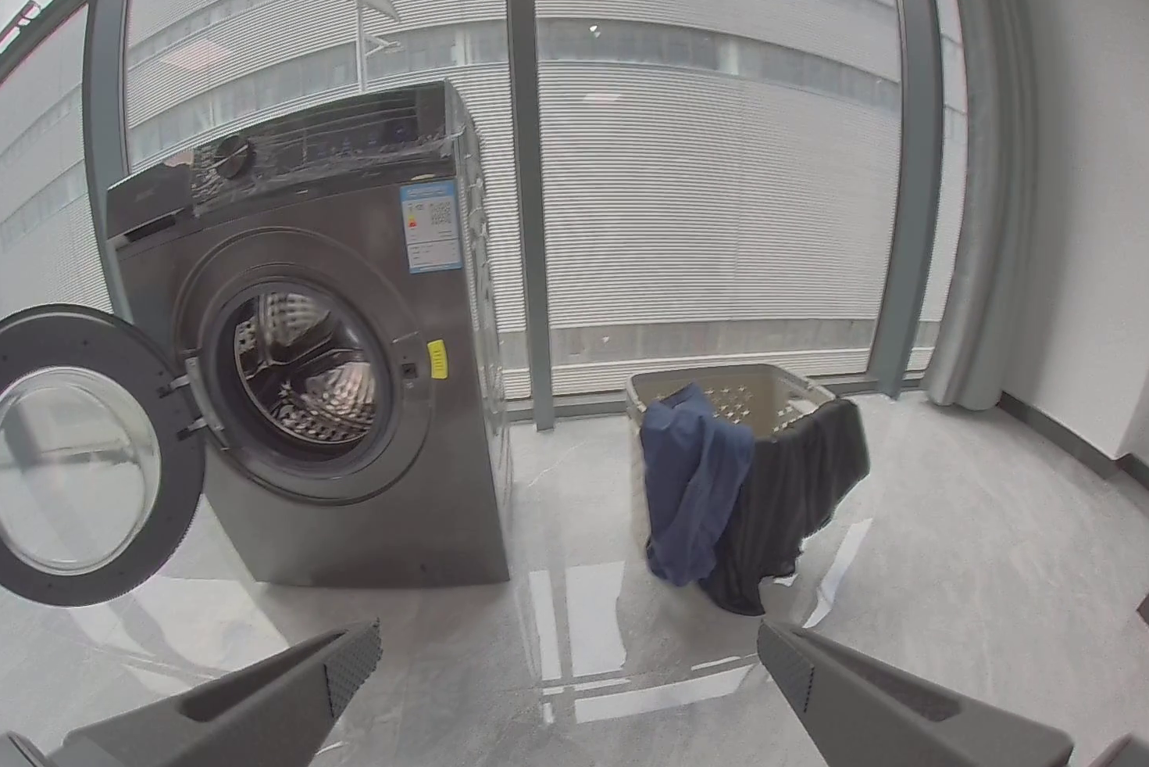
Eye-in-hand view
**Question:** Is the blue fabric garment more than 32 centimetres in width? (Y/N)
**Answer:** N

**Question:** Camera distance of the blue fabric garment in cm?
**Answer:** 58.0

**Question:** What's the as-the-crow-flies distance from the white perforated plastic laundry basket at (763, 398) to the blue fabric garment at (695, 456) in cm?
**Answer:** 40.9

